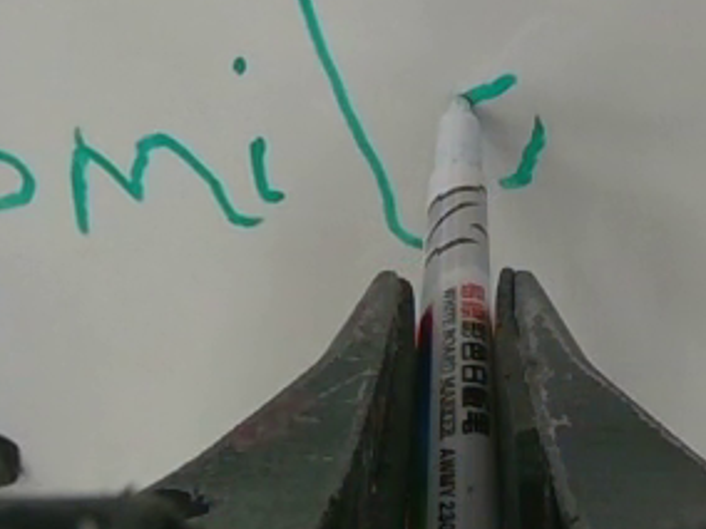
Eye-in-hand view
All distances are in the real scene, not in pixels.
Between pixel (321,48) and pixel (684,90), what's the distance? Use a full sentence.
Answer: Pixel (684,90) lies at a distance from pixel (321,48) of about 7.0 centimeters.
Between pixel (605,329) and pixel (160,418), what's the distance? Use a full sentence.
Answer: Pixel (160,418) lies at a distance from pixel (605,329) of about 12.4 centimeters.
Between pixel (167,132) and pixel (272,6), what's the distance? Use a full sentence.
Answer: Pixel (272,6) lies at a distance from pixel (167,132) of about 4.2 centimeters.
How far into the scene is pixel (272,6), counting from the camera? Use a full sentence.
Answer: The z-distance from the camera to pixel (272,6) is 20.6 centimeters.
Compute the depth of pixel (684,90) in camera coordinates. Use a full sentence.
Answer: The distance between the lens and pixel (684,90) is 18.4 centimeters.
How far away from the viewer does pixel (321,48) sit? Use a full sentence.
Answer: The camera is separated from pixel (321,48) by 20.7 centimeters.
